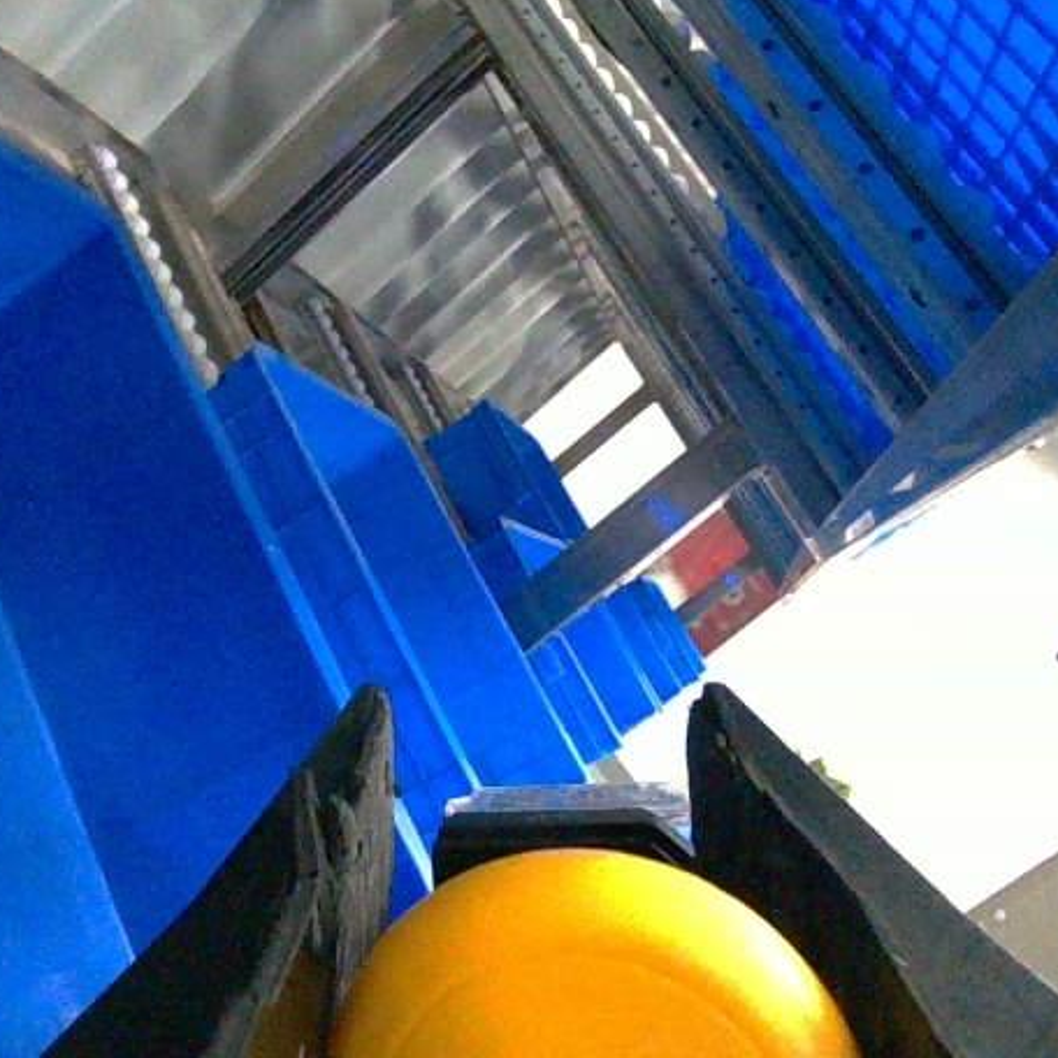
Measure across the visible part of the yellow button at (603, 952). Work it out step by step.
Physical size ≈ 3.2 cm
Edges: (374, 952), (796, 952)
Size in pixels = 796 - 374 = 422 px
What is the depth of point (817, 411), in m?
0.852
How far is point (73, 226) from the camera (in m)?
0.549
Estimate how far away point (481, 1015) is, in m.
0.062
